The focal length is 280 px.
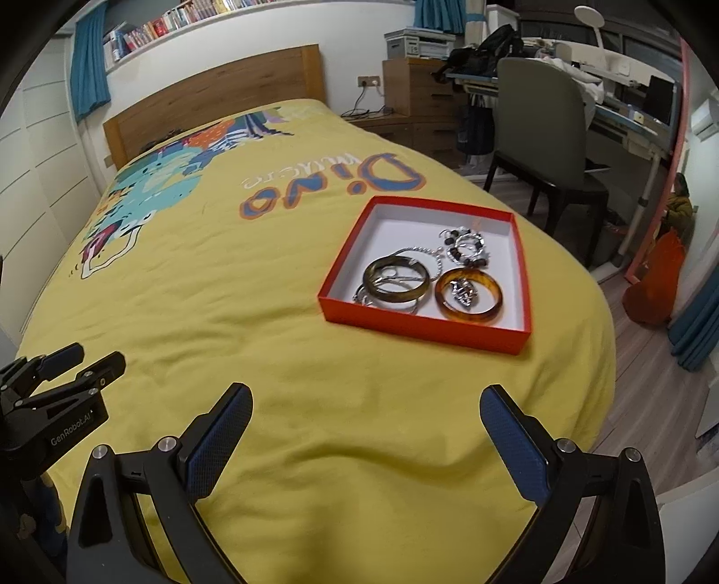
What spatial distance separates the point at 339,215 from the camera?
411 millimetres

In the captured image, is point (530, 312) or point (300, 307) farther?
point (300, 307)

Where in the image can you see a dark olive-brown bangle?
(397, 281)

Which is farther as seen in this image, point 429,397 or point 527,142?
point 527,142

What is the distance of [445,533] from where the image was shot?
5.30 inches

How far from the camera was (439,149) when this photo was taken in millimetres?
1666

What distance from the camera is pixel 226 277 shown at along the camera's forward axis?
33.7 centimetres

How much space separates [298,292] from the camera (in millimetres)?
311

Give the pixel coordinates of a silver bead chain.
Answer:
(433, 261)

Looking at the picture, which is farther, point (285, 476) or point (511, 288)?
point (511, 288)

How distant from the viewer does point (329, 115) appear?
3.811 feet

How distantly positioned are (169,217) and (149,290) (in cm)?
26.7

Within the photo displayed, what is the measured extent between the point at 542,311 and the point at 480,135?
5.385 ft

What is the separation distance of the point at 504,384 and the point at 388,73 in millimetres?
2075

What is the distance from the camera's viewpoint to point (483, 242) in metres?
0.339

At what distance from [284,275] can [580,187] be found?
1001mm

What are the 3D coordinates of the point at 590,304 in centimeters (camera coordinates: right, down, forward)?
(28.7, -0.2, 26.9)

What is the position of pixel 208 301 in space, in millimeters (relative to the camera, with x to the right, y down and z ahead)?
(-198, -6, 310)

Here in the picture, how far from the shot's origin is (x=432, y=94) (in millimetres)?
1351

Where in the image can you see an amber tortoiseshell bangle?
(469, 294)
